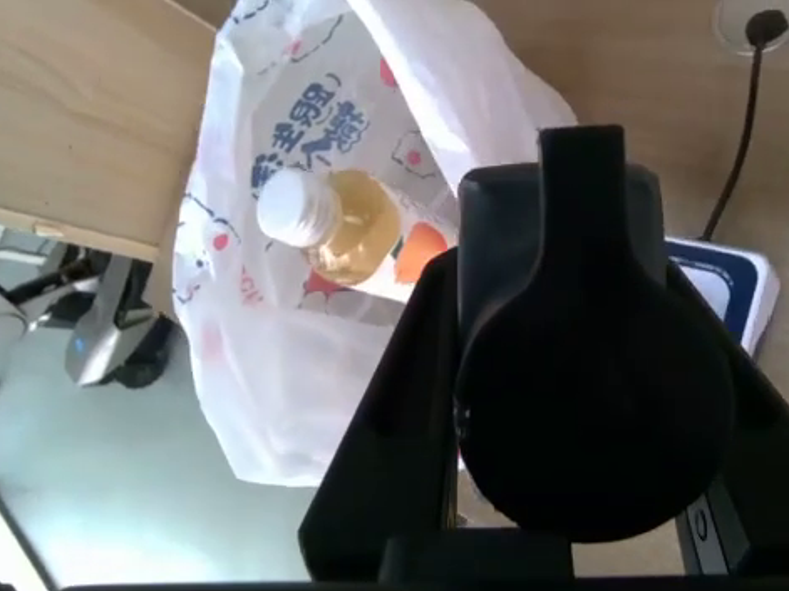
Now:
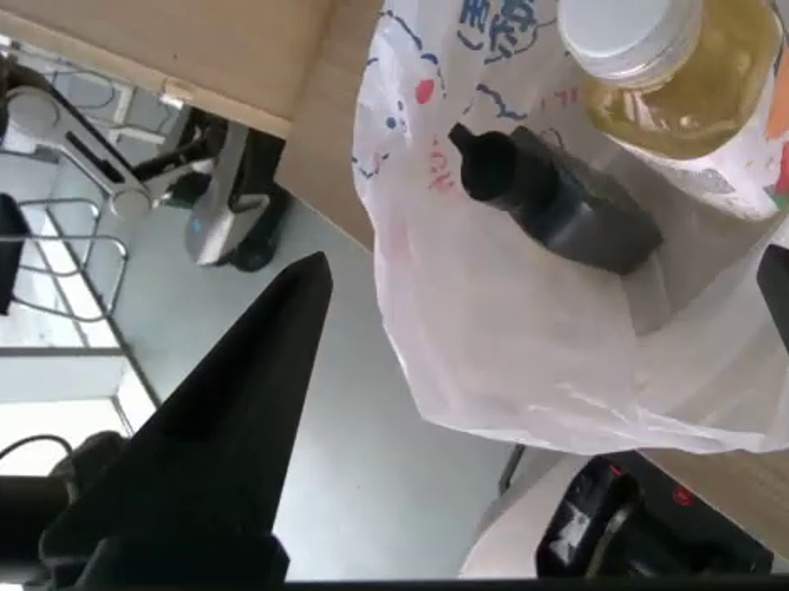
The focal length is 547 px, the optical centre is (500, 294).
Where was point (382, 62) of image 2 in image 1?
[189, 224]
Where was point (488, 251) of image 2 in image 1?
[294, 347]
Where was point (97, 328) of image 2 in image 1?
out of view
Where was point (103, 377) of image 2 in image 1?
out of view
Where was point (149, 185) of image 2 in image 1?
[25, 307]
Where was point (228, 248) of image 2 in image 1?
[114, 365]
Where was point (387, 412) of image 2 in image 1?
[287, 517]
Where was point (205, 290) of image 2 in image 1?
[86, 414]
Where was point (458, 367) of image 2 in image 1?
[267, 437]
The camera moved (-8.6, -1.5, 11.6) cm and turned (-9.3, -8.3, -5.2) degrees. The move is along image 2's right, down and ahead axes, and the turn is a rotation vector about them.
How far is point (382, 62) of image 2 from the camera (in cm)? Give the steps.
Match in image 1: (189, 224)
Lens distortion: small
With the camera's turn undone = (189, 224) rotated by (9.3, 8.3, 5.2) degrees = (288, 115)
Shift in x = 288 − 382 = -94 px
Pixels from centre = 288 − 500 = -212 px
Depth = (focal length × move right − pixels from centre × move ahead) ÷ shift = (547 × (-8.6) − (-212) × 11.6) ÷ (-94) = (-4704.2 − (-2459.2)) ÷ (-94) = -2245 ÷ (-94) = 23.9 cm
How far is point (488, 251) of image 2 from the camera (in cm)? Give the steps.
Match in image 1: (294, 347)
Lens distortion: small
With the camera's turn undone = (294, 347) rotated by (9.3, 8.3, 5.2) degrees = (381, 243)
Shift in x = 381 − 488 = -107 px
Pixels from centre = 381 − 500 = -119 px
Depth = (focal length × move right − pixels from centre × move ahead) ÷ shift = (547 × (-8.6) − (-119) × 11.6) ÷ (-107) = (-4704.2 − (-1380.4)) ÷ (-107) = -3323.8 ÷ (-107) = 31.1 cm
